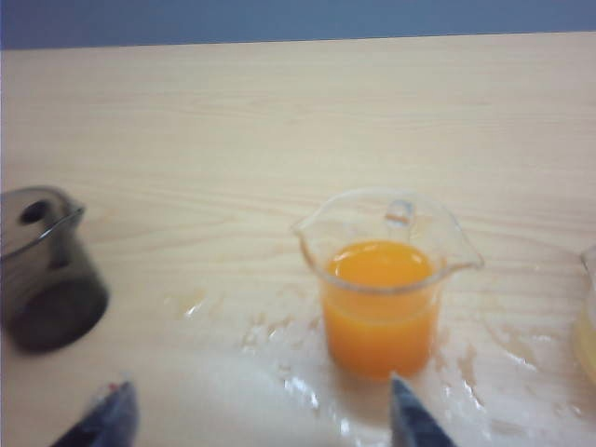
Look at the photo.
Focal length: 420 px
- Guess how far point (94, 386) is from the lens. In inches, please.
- Point (94, 386) sits about 7.6 in away.
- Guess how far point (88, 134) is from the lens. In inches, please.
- Point (88, 134) sits about 15.9 in away.
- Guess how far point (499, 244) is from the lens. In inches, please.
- Point (499, 244) sits about 9.3 in away.
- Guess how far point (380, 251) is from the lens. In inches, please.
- Point (380, 251) sits about 7.3 in away.
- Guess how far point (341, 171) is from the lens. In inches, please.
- Point (341, 171) sits about 12.2 in away.
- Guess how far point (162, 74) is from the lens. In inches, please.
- Point (162, 74) sits about 20.2 in away.
